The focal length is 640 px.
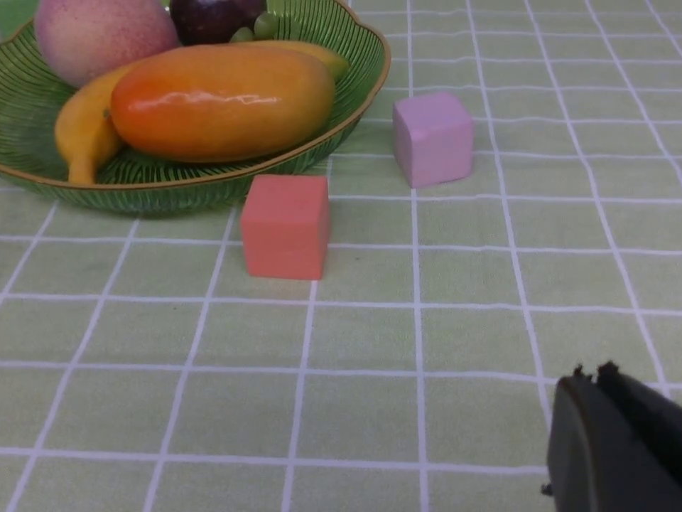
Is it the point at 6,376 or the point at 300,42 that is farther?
the point at 300,42

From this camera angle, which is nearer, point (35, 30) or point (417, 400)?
point (417, 400)

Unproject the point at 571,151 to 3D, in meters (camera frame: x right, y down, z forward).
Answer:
(0.131, -0.059, 0.367)

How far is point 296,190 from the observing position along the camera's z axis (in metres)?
0.291

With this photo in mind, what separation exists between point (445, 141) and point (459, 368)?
0.422 ft

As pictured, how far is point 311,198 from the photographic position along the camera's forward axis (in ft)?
0.941

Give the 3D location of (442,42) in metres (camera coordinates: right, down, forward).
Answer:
(0.074, -0.155, 0.471)

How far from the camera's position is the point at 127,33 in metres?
0.382

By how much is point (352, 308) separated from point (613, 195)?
0.155m

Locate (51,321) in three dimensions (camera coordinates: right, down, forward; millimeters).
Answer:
(-128, 29, 286)

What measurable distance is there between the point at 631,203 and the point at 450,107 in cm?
10.6

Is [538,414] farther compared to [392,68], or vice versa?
[392,68]

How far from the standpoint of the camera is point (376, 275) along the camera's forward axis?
0.985 ft

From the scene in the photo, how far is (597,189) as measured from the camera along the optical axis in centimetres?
34.1

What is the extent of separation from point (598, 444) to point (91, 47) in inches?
14.77

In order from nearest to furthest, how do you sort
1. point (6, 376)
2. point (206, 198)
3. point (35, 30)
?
point (6, 376), point (206, 198), point (35, 30)

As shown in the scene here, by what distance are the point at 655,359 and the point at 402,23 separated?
0.332m

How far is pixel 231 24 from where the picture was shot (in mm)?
423

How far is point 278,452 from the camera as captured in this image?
23.5cm

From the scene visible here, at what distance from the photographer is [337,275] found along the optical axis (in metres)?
0.301

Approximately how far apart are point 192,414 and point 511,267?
0.157 meters

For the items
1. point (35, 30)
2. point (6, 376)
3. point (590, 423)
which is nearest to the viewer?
point (590, 423)

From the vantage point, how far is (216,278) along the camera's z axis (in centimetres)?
30.2
